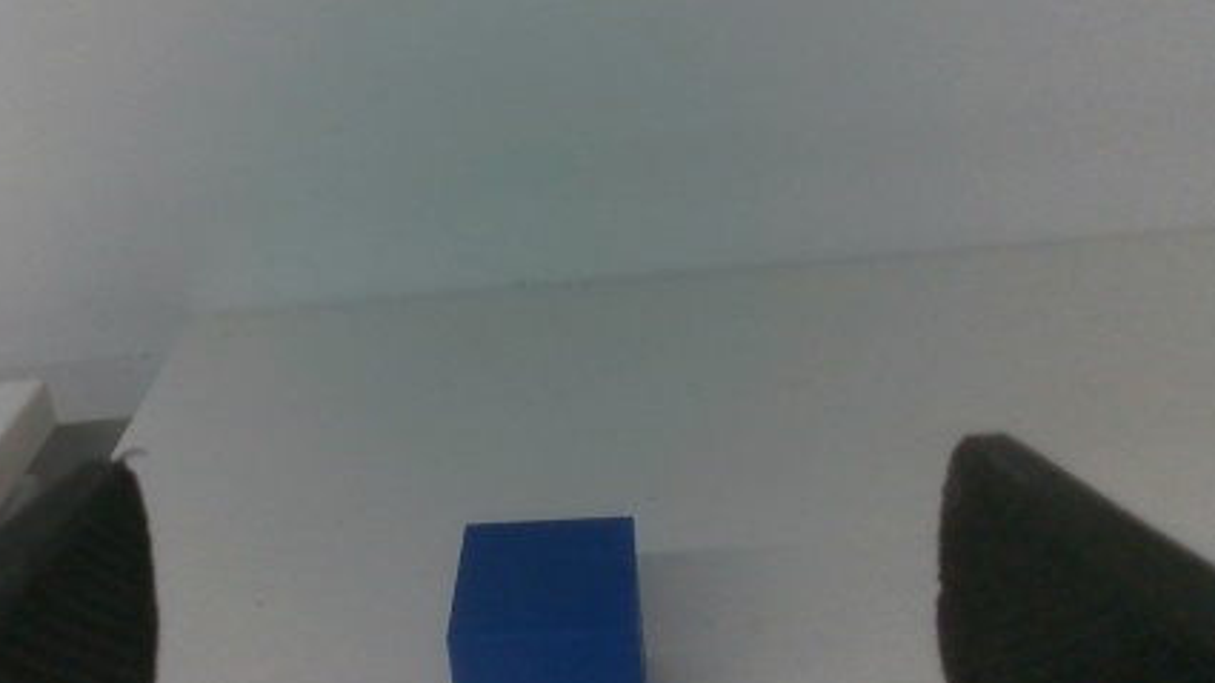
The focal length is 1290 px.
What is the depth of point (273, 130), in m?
0.622
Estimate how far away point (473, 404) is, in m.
0.552
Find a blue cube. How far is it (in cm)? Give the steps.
Location: (550, 618)
Endpoints: (450, 621), (638, 621)
Size in pixels = 638 − 450 = 188 px
Physical size ≈ 5.0 cm
Depth = focal length × physical size ÷ size in pixels = 1290 × 5.0 ÷ 188 = 34.3 cm
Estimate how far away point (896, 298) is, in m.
0.599
